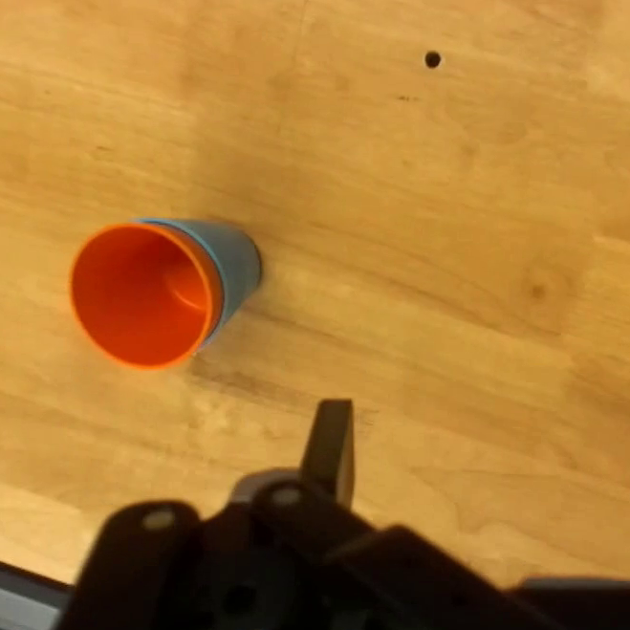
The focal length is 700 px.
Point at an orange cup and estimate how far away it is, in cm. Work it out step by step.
Pixel: (148, 294)
Edges: (154, 368), (169, 221)
Span in the image = √((169 - 154)² + (368 - 221)²) = 148 px
Real span ≈ 8.3 cm
Distance from the camera = focal length · real span / span in the image = 700 · 8.3 / 148 = 39.3 cm
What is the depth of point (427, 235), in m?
0.436
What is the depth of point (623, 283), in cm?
42.7
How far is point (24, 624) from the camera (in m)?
0.932
